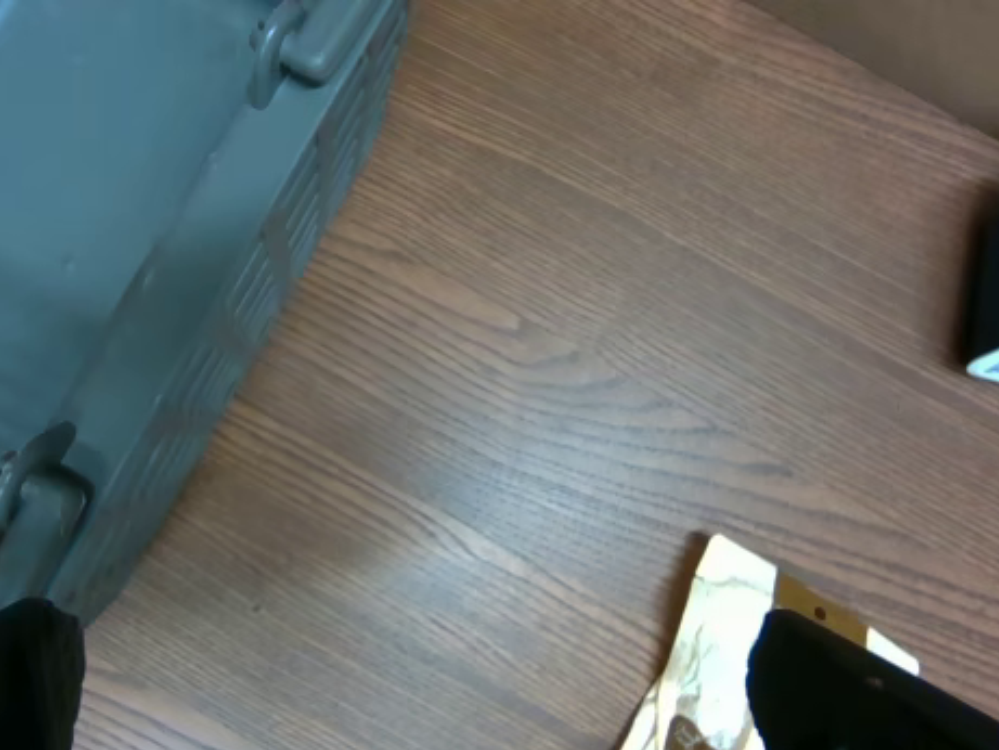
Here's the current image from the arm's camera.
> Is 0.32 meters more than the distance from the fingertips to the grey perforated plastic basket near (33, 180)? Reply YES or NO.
NO
